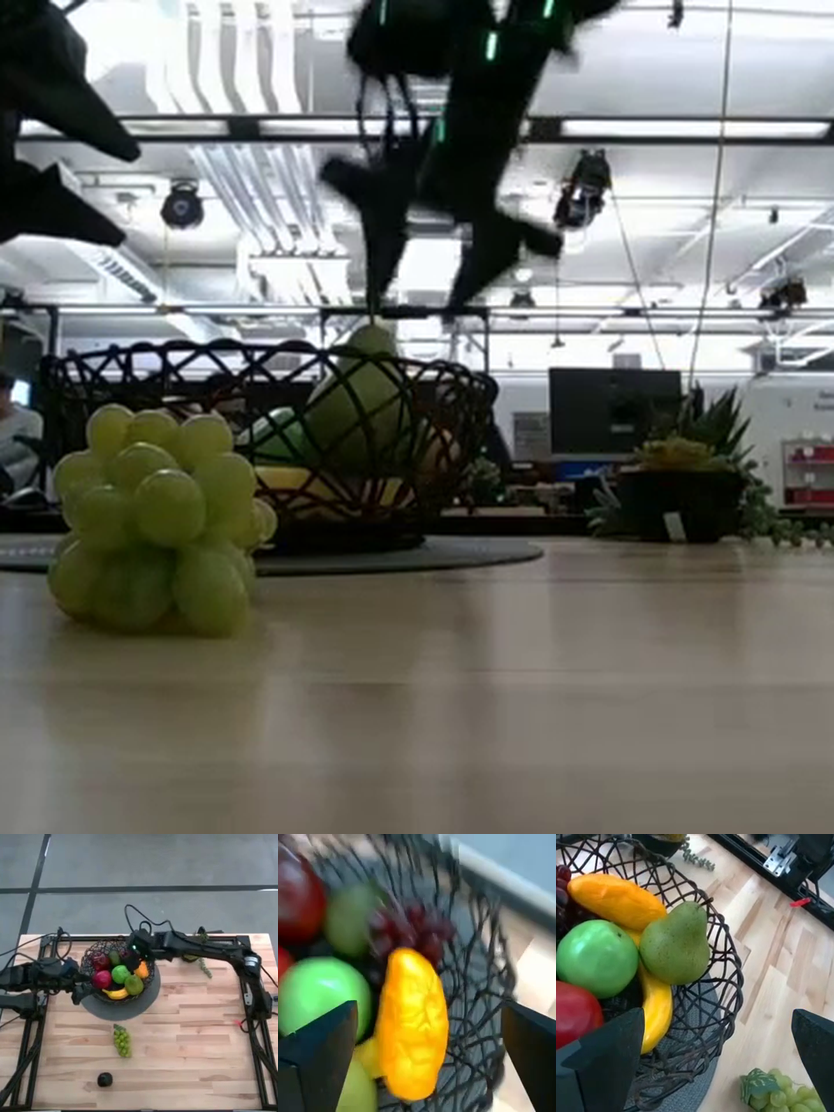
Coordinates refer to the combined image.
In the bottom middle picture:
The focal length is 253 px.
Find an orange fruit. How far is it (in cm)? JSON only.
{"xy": [411, 1019], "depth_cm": 17.9}
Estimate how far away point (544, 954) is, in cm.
28.9
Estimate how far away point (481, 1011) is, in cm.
26.5
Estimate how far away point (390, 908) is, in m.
0.200
